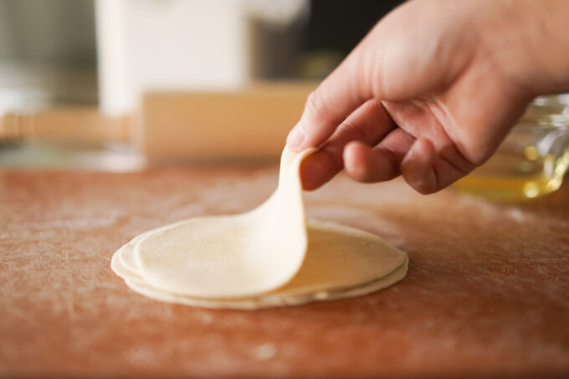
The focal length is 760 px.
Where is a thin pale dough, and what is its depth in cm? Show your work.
Location: (259, 257)
Edges: (111, 262), (402, 252)
Apparent size = sqrt((402 - 111)**2 + (262 - 252)**2) = 291 px
Physical size ~ 12.0 cm
Distance = focal length * physical size / apparent size = 760 * 12.0 / 291 = 31.3 cm
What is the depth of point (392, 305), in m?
0.289
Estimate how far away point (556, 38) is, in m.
0.285
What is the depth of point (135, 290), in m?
0.298
